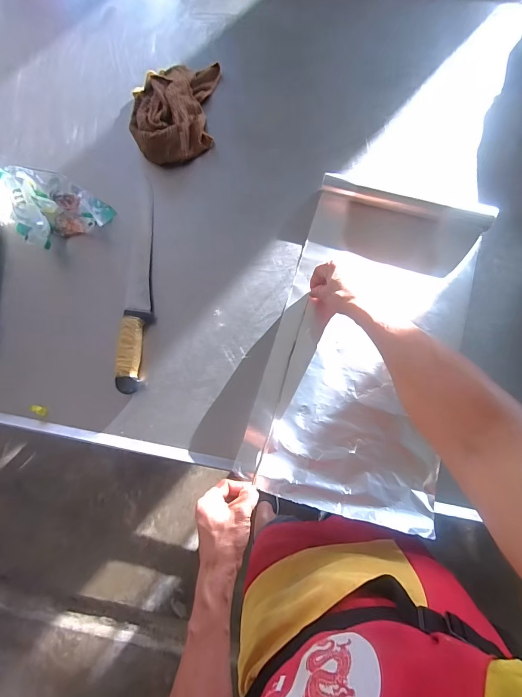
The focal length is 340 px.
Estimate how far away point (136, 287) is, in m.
0.578
